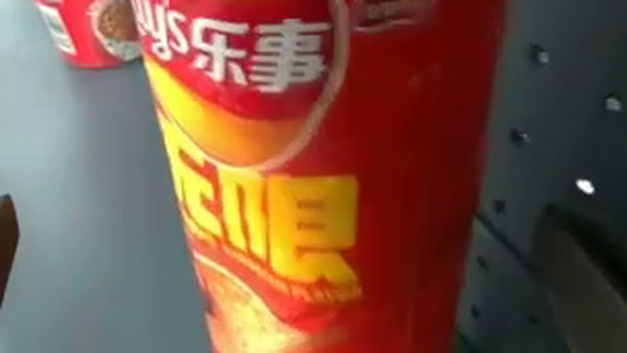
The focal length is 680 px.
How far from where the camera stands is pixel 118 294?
0.281 m

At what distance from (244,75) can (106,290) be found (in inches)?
8.14

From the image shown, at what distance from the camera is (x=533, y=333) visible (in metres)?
0.213

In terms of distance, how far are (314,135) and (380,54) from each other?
0.017 metres

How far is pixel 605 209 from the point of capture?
17.0 cm

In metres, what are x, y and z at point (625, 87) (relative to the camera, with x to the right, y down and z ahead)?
(0.066, -0.018, 0.155)

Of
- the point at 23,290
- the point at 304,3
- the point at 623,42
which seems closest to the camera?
the point at 304,3

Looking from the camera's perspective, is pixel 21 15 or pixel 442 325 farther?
pixel 21 15

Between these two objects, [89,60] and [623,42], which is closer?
[623,42]

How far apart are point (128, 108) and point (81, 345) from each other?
0.519 ft

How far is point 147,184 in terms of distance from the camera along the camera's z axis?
33.1 cm

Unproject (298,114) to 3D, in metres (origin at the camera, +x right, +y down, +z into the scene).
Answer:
(-0.003, -0.010, 0.107)

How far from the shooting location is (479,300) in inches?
9.36

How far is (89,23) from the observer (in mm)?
383

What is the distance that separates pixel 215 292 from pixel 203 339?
12.3cm

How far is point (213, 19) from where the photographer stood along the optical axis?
0.099 meters

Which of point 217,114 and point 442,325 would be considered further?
point 442,325

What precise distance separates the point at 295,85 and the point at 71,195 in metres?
0.255

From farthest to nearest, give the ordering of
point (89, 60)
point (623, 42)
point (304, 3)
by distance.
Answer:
point (89, 60)
point (623, 42)
point (304, 3)

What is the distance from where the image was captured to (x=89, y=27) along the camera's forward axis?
38.5 centimetres

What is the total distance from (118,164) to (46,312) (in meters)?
0.095

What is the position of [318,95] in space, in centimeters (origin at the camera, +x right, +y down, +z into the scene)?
(0.0, -1.2, 10.5)

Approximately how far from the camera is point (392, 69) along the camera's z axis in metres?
0.104
